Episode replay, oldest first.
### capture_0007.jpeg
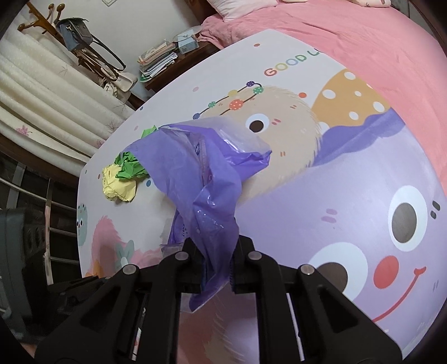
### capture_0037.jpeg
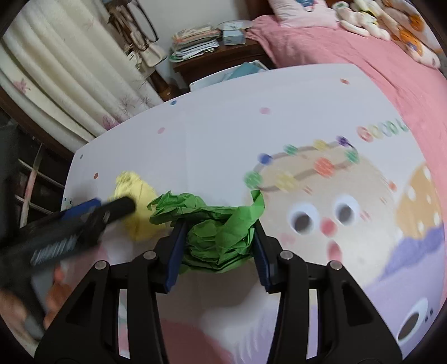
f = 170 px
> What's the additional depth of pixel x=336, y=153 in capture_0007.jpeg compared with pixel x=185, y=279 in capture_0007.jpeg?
By about 82 millimeters.
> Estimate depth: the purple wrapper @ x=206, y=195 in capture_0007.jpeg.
Around 86 millimeters.
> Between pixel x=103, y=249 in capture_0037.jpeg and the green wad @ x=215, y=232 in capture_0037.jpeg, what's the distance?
The distance is about 202 millimeters.
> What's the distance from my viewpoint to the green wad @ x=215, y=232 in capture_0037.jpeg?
About 102 millimeters.
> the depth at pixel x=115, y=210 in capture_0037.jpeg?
It's roughly 129 millimeters from the lens.
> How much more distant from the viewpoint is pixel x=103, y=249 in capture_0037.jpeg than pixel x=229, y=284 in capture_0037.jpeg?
That's about 55 millimeters.
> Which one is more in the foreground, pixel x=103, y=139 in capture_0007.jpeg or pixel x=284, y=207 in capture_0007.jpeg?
Going with pixel x=284, y=207 in capture_0007.jpeg.
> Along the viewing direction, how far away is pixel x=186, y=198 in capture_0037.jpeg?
That's 123 millimeters.
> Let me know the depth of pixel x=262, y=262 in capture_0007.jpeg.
About 71 millimeters from the camera.
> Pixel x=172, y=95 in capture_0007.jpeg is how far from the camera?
Estimated at 314 millimeters.
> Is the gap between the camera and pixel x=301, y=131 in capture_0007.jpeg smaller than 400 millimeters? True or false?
true
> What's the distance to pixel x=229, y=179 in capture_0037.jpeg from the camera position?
Roughly 183 millimeters.
